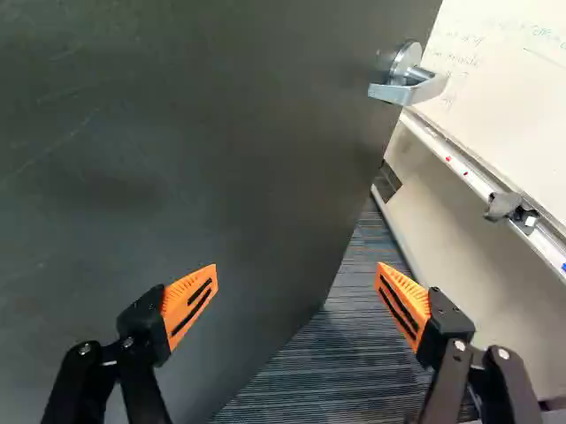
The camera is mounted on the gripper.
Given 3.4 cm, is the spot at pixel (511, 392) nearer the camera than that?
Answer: No.
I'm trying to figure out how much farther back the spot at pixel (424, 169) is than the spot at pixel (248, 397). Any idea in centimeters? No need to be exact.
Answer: Around 46 cm deeper.
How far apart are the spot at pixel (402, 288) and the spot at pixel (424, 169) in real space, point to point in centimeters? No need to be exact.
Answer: It comes to 140 cm.
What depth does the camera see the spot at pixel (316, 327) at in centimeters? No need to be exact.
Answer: It's roughly 100 cm from the lens.
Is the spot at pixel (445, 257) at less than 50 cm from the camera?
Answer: No.
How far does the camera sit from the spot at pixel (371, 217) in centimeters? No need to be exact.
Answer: Roughly 155 cm.
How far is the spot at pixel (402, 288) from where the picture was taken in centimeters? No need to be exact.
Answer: Its depth is about 14 cm.
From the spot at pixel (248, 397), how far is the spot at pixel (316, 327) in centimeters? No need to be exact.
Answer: That's roughly 39 cm.
